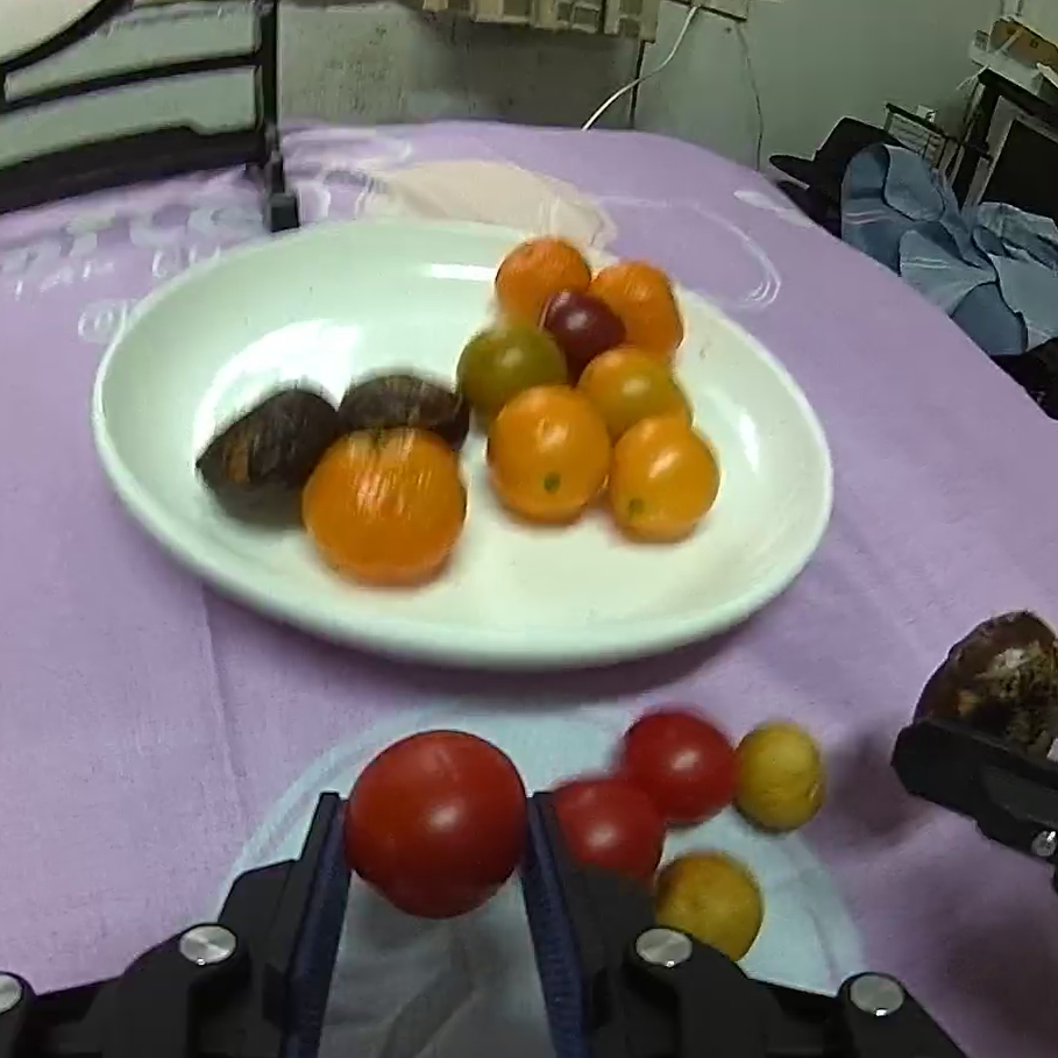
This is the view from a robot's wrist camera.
At what distance from the camera does the white plate appear (cm)? Answer: 28.7
What's the large orange at (383, 502)'s width (cm)? Answer: 4.2
Work out how far the white plate at (338, 303) is from the cherry tomato at (609, 823). Answer in cm. Answer: 24.6
Give your best guess for how wide the red tomato at (434, 812) is. Answer in cm. Answer: 2.8
